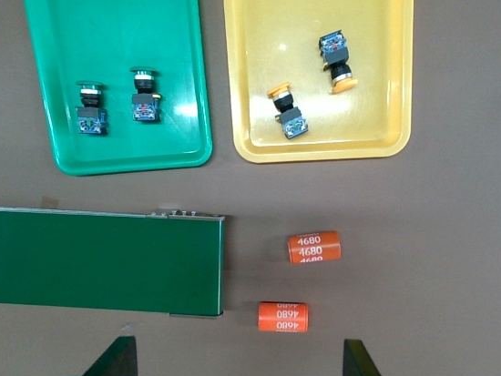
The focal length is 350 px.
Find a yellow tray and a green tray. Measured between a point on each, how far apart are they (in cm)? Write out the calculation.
Yellow tray: pixel (362, 122), depth ≈ 54.7 cm
Green tray: pixel (85, 40), depth ≈ 53.7 cm
Offset in the image plane ≈ 44.6 cm
Depth offset = 54.7 - 53.7 = 1.0 cm
Straight-line distance = √(offset in the image plane² + depth offset²) = √(44.6² + 1.0²) = 44.6 cm
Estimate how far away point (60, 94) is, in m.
0.55
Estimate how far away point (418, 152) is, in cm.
55.0
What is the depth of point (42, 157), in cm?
57.5
